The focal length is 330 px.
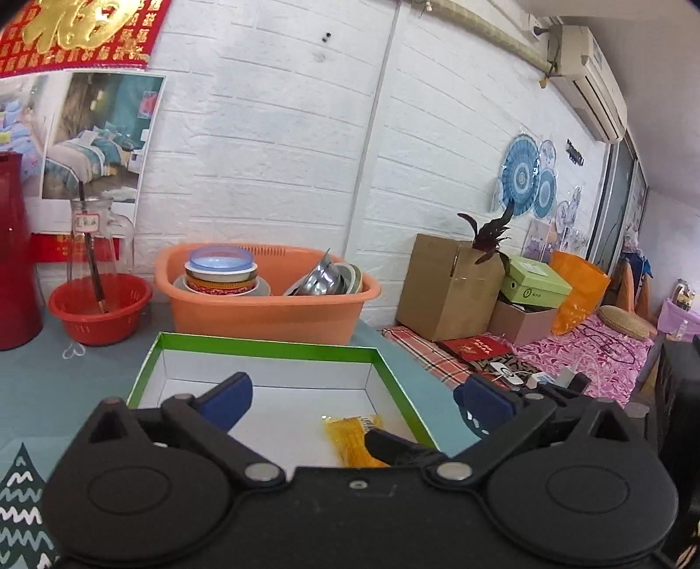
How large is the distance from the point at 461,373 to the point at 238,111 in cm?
70.0

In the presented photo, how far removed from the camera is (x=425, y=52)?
0.618m

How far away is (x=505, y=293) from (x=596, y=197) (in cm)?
135.5

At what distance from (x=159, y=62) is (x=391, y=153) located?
0.538m

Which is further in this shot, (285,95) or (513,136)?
(513,136)

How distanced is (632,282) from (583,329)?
1.499 metres

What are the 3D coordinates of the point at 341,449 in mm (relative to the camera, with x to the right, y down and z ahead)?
(-19, 157, 318)

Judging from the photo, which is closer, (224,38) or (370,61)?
(224,38)

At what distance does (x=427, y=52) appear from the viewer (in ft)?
2.043

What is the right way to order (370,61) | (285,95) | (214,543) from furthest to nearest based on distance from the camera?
1. (370,61)
2. (285,95)
3. (214,543)

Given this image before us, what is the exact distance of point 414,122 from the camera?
27.32 inches

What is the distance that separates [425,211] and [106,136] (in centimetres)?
74.6

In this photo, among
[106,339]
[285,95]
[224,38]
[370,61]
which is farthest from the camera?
[370,61]

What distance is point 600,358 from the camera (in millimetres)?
960

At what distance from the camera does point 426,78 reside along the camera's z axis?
25.74 inches

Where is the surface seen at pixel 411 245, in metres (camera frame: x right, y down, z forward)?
(0.139, -0.145, 0.845)

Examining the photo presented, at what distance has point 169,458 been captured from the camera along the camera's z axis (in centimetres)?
5.6

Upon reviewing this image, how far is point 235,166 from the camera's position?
0.528 meters

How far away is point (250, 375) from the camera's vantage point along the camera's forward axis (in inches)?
15.18

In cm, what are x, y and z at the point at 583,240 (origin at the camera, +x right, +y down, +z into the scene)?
(134.1, -35.4, 158.8)

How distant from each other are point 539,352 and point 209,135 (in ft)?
3.349

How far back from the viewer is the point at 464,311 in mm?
832

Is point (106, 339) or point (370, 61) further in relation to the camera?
point (370, 61)
